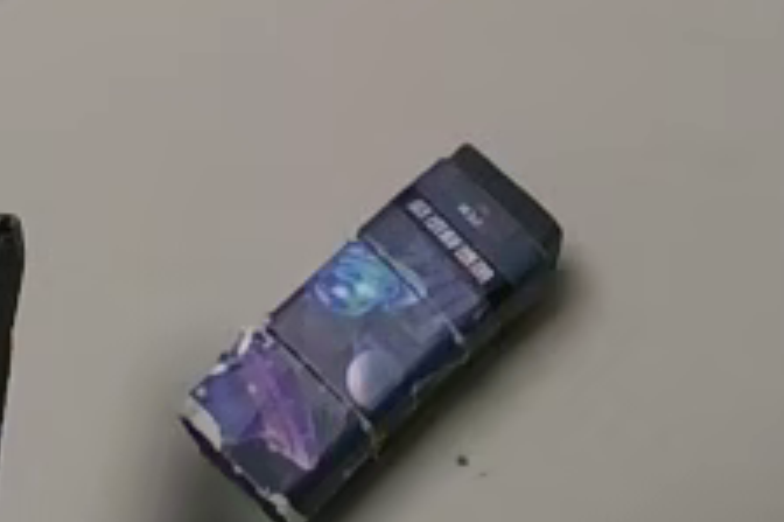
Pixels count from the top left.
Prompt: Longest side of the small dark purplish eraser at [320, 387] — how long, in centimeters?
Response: I'd put the small dark purplish eraser at [320, 387] at 4.2 cm.

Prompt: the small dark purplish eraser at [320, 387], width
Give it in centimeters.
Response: Approximately 1.7 cm.

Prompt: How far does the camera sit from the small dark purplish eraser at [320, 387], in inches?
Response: About 5.5 in from the camera.

